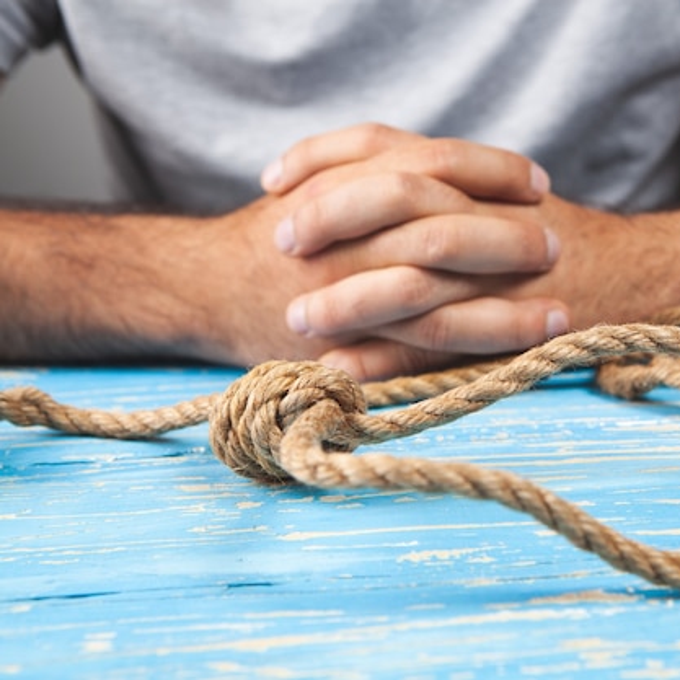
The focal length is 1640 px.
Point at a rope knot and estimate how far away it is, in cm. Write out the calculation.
Position in the image: (278, 411)
Edge pixels: (211, 444), (353, 379)
Apparent size = sqrt((353 - 211)**2 + (444 - 379)**2) = 156 px
Physical size ~ 5.2 cm
Depth = focal length * physical size / apparent size = 1640 * 5.2 / 156 = 54.7 cm
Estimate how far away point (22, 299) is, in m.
0.783
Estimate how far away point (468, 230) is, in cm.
69.3
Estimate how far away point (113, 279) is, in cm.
78.1
